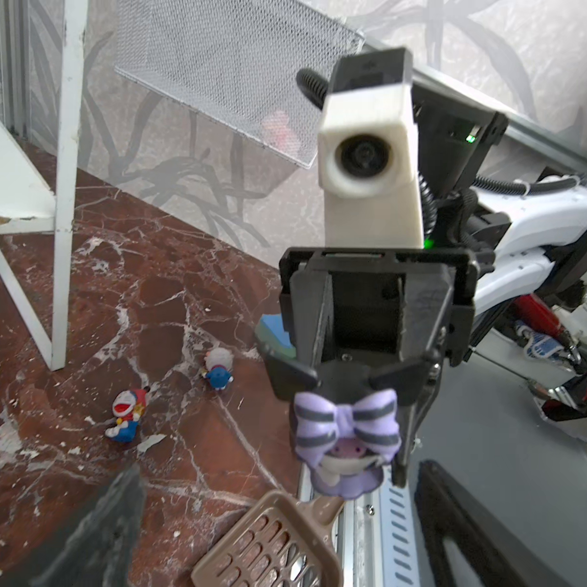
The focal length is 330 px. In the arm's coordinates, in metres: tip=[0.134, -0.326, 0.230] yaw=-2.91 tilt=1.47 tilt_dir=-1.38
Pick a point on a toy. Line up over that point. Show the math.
Toy: pixel (345, 441)
Going straight down, the gripper lands: below the picture
Error right in the picture ≈ 0.017 m
Error up in the picture ≈ 0.008 m
Picture right, in the arm's axes = (cos(yaw), sin(yaw)) = (cos(-2.91), sin(-2.91)) = (-0.973, -0.230)
Picture up, in the arm's axes = (-sin(yaw), cos(yaw)) = (0.230, -0.973)
Move = error right × picture right + error up × picture up = 0.017 × (-0.973, -0.230) + 0.008 × (0.230, -0.973) = (-0.015, -0.012) m
Target = tip + move = (0.134, -0.326) + (-0.015, -0.012) = (0.119, -0.338) m
Length of the move = √((-0.015)² + (-0.012)²) = 0.019 m
Lined up to begin with (within 0.02 m)? 0.019 < 0.02, so yes
